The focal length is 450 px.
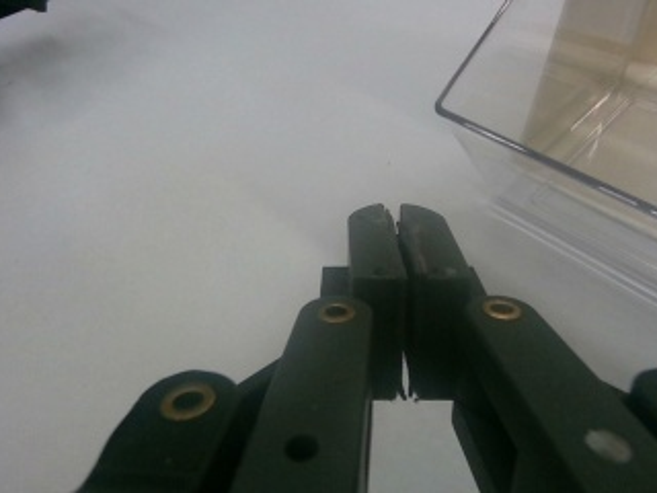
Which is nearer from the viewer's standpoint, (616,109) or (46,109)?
(616,109)

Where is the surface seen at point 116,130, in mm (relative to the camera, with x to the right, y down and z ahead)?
(-141, -77, 307)

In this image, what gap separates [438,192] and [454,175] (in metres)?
0.015

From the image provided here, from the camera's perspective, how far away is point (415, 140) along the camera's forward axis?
250mm

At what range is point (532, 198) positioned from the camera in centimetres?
20.6

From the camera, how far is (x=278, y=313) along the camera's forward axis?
193 mm

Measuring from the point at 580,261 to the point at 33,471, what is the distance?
8.95 inches

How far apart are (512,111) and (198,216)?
0.163 m

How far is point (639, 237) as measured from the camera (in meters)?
0.184

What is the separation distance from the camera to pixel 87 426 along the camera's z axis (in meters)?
0.177

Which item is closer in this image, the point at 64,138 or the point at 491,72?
the point at 491,72

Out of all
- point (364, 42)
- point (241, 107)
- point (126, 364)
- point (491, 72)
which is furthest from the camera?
point (364, 42)

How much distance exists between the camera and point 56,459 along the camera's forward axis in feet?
0.561

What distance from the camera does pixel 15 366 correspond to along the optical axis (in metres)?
0.200

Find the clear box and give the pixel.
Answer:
(645,155)

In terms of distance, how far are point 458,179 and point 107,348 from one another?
0.181m

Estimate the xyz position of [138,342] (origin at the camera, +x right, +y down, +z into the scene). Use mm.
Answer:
(-81, 41, 197)

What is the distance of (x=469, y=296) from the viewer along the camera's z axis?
0.079m
